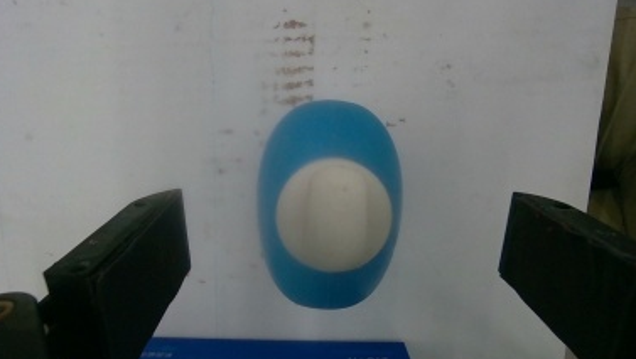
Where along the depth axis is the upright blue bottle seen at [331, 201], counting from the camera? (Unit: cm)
9.9
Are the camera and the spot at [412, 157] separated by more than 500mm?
No
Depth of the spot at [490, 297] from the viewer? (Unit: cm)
32.4
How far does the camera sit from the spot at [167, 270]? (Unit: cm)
8.5
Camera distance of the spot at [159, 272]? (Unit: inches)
3.2
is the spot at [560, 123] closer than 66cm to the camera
Yes
